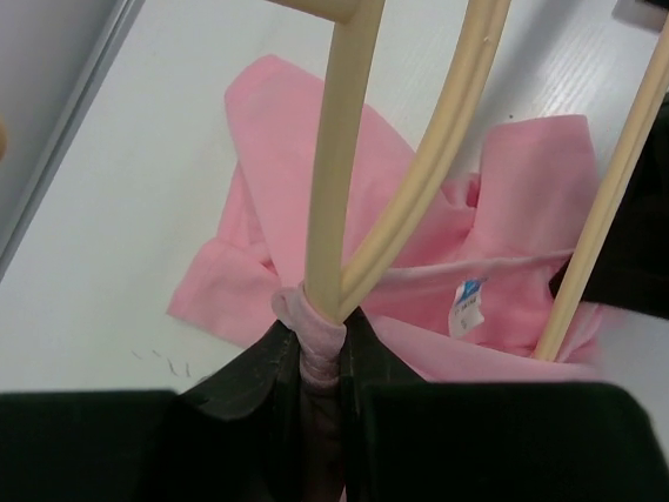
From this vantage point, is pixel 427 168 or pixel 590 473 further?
pixel 427 168

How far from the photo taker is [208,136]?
43.1 cm

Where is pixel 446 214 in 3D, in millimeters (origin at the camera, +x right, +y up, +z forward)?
(78, 25, 321)

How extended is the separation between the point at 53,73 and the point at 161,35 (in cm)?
12.6

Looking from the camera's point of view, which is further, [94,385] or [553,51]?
[94,385]

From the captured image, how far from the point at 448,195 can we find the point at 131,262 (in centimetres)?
30.6

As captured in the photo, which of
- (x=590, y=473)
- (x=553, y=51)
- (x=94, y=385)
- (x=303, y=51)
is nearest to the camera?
(x=590, y=473)

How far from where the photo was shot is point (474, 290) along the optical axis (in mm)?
320

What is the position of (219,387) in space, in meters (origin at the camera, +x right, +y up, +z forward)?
(-0.020, -0.024, 0.080)

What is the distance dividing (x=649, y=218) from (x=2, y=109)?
552 millimetres

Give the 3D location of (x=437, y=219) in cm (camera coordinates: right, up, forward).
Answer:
(7.2, 2.2, 32.0)

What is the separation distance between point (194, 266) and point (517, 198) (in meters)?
0.270

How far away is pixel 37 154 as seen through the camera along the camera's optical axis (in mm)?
491

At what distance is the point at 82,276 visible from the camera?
46.2cm

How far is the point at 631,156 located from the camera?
19.0cm

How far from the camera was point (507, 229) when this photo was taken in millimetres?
328

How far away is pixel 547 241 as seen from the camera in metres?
0.325

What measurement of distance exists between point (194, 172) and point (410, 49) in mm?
222

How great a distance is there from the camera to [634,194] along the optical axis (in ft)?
0.694

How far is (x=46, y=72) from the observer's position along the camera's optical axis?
1.548 feet

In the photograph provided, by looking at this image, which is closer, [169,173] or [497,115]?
[497,115]

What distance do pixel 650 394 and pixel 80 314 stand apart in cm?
50.5

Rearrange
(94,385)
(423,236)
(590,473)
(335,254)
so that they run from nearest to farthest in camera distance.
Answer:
1. (590,473)
2. (335,254)
3. (423,236)
4. (94,385)
